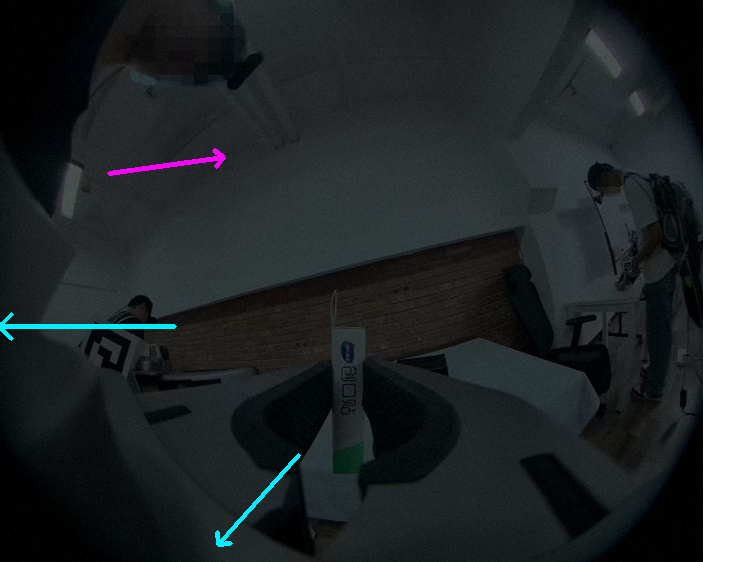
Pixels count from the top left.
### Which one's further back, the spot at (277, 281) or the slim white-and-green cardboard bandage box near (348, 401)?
spot at (277, 281)

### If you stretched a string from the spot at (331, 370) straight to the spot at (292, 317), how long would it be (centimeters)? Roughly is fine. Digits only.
117

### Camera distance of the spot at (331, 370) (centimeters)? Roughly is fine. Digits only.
10

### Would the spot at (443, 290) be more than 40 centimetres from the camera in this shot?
yes

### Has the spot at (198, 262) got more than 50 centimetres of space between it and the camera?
yes

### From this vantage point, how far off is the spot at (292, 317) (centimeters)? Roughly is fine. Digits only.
117

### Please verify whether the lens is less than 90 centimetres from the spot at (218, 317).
no

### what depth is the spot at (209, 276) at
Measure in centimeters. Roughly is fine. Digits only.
119

